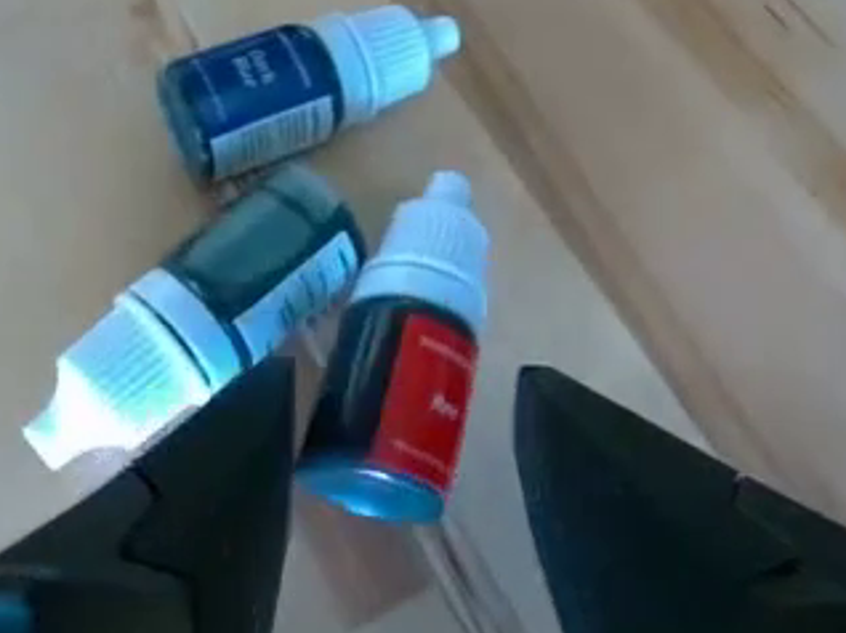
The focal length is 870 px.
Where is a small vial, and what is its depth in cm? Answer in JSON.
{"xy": [299, 81], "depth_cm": 12.9}
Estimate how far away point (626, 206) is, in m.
0.14
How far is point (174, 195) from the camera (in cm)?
13.7
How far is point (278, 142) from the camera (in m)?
0.13
